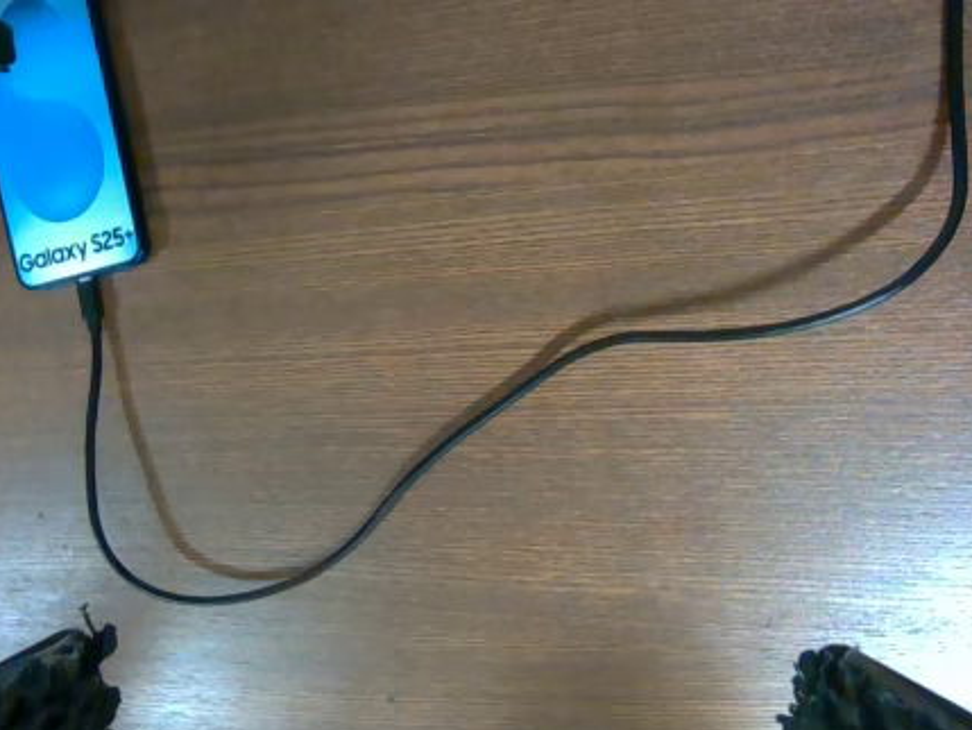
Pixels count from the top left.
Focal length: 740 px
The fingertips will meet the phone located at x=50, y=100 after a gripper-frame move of 196 millimetres left, 60 millimetres up and 302 millimetres forward.
